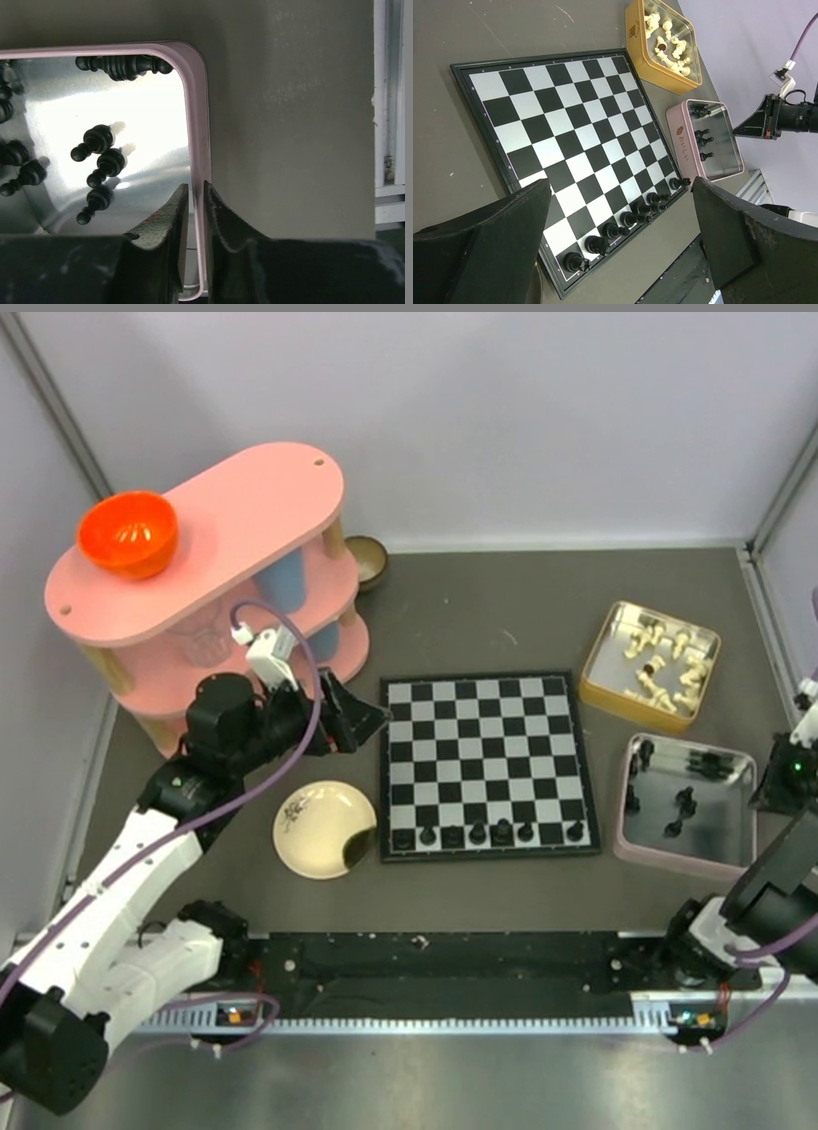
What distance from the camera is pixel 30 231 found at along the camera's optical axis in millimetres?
237

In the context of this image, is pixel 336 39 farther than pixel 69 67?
No

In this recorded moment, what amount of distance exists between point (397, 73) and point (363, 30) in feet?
0.126

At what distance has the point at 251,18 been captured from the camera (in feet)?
0.484

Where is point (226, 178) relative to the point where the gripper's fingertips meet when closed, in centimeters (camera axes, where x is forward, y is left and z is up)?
(5.0, -2.3, 0.1)

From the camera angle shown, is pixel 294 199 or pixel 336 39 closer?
pixel 336 39

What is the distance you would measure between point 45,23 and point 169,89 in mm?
97

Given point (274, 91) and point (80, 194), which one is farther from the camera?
point (80, 194)

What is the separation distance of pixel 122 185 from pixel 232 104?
11.3 cm

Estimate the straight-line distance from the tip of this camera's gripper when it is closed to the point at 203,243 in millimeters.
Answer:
38

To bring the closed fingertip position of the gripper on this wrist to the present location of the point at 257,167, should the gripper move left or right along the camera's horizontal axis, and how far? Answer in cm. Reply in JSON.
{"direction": "right", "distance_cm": 4.6}

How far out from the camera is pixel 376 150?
7.28 inches

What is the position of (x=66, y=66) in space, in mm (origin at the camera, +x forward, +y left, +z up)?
(171, 95, 61)

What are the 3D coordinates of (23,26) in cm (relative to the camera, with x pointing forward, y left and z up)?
(17.1, 12.5, 8.9)

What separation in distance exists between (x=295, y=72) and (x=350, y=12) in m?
0.041

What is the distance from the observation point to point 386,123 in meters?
0.175

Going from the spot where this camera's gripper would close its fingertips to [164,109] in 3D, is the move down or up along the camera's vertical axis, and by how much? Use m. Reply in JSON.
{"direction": "up", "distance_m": 0.051}

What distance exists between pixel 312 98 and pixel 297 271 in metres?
0.154

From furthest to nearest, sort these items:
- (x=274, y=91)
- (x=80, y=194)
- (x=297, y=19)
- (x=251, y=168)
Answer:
(x=80, y=194) → (x=251, y=168) → (x=274, y=91) → (x=297, y=19)

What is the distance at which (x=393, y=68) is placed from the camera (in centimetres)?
15.3

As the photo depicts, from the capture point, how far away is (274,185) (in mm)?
196

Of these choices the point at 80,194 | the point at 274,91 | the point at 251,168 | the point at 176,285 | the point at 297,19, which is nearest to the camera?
the point at 176,285

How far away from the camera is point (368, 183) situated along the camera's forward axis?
0.602ft

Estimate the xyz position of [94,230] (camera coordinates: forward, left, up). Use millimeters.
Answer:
(237, 104, -74)

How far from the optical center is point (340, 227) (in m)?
0.205

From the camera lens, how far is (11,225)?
22.1cm

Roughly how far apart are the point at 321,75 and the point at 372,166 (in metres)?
0.079
